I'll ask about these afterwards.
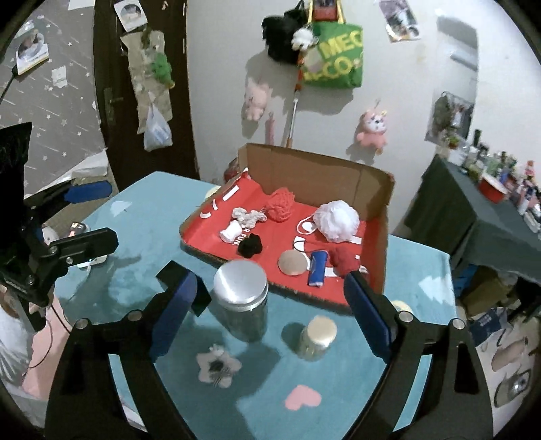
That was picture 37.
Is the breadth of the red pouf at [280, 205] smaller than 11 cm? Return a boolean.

true

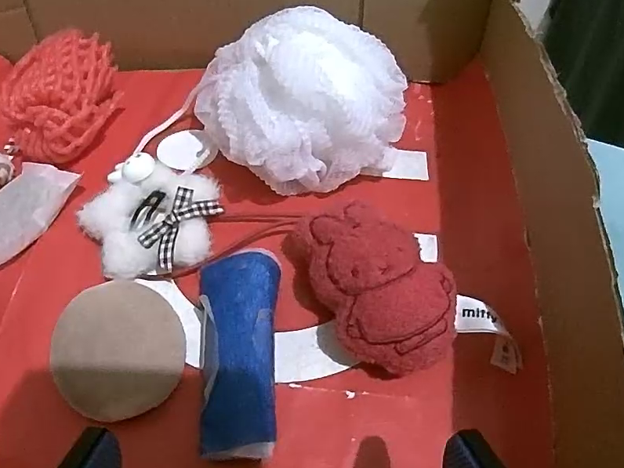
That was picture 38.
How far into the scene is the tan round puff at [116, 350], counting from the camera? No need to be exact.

It's about 17 cm away.

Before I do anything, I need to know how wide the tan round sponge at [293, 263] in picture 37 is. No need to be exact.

It's about 6 cm across.

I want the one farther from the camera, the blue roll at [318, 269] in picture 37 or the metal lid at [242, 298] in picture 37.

I think the blue roll.

